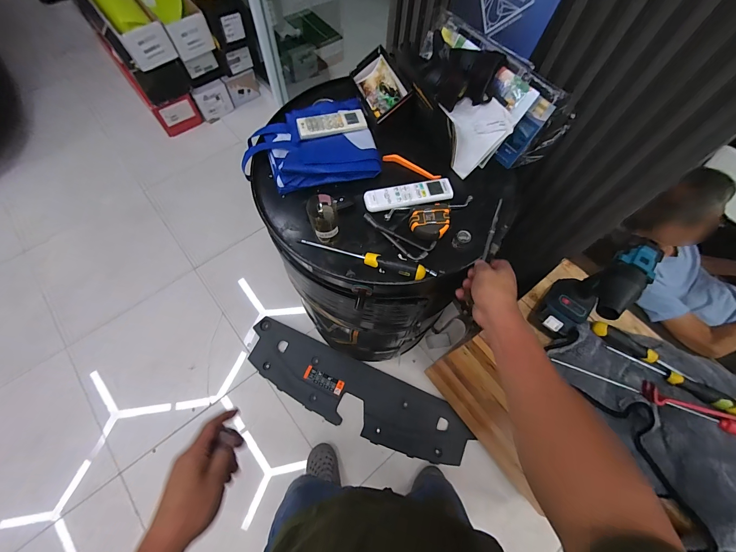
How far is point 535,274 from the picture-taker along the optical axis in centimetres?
89.5

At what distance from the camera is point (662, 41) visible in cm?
48.1

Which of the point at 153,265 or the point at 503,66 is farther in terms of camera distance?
the point at 153,265

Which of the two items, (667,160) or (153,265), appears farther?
(153,265)

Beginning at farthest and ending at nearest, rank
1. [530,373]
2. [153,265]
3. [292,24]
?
[292,24], [153,265], [530,373]

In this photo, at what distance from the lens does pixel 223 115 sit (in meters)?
1.972

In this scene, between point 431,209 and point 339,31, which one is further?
point 339,31

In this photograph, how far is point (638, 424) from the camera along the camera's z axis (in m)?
0.583

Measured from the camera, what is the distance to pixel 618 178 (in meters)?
0.637

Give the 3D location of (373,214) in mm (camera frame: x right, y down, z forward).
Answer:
(10, -124, 632)

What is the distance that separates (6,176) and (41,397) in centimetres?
127.2

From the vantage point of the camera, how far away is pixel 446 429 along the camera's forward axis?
4.157ft

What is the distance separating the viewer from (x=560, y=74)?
606 millimetres

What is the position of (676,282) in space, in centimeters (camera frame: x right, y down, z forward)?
(100.6, 2.3, 102.6)

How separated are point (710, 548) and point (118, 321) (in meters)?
1.948

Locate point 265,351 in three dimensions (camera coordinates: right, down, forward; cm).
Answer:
(-44.7, 33.0, 136.7)

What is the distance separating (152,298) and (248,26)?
1.488 metres

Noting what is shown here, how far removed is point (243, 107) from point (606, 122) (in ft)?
6.770

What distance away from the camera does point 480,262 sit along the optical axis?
49.5 centimetres

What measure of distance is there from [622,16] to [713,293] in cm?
105.4

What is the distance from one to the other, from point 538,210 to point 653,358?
401 mm

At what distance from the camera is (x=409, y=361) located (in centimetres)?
137.6

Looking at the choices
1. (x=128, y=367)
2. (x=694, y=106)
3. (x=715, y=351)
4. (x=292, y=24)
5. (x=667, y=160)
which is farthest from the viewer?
(x=292, y=24)
